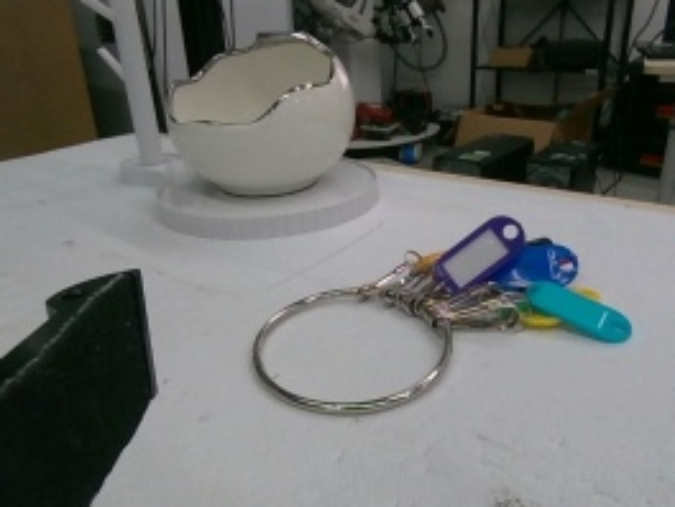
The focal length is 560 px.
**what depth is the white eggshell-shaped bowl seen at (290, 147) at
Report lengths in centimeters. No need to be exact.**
That's 36 centimeters.

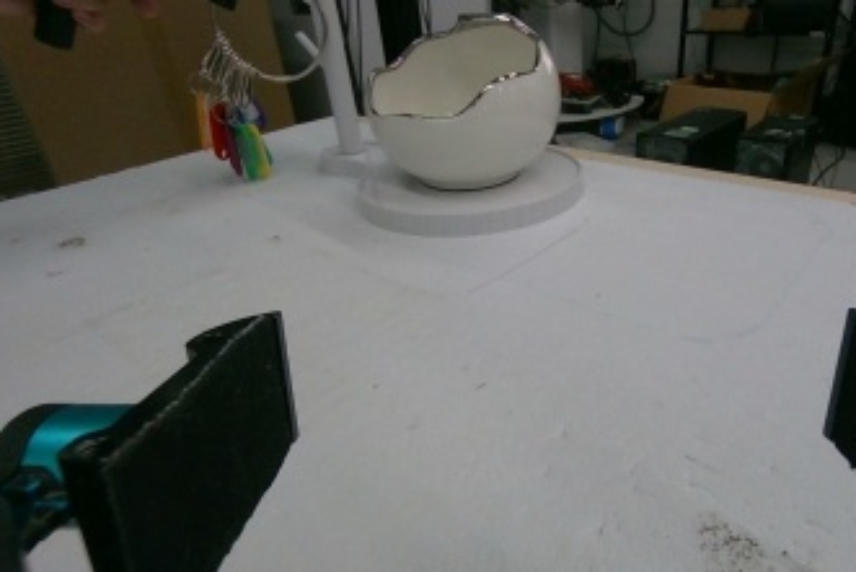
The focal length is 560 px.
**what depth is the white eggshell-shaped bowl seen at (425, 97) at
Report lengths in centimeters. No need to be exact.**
That's 43 centimeters.

